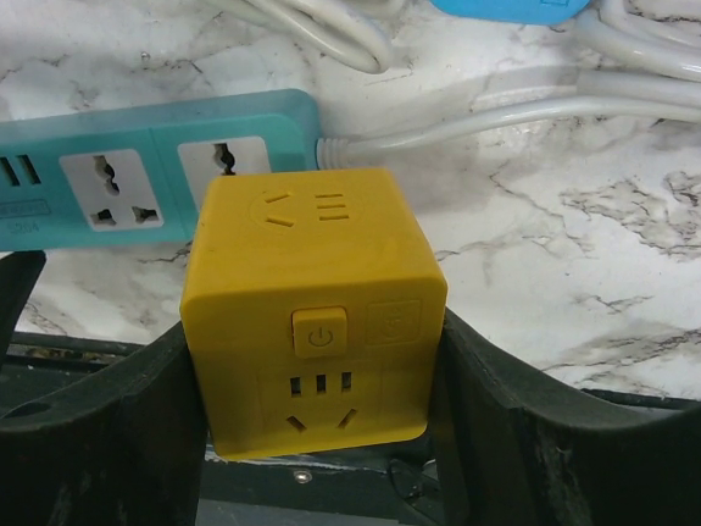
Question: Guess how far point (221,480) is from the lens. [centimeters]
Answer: I'd say 34.8 centimeters.

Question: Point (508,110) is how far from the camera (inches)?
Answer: I'd estimate 6.8 inches.

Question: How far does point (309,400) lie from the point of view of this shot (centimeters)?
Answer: It's roughly 12.0 centimeters from the lens.

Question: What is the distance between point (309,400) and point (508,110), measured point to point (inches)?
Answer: About 4.9 inches, straight-line.

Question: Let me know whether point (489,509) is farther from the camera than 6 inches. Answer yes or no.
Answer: No

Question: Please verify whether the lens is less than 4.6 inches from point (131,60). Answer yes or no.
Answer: No

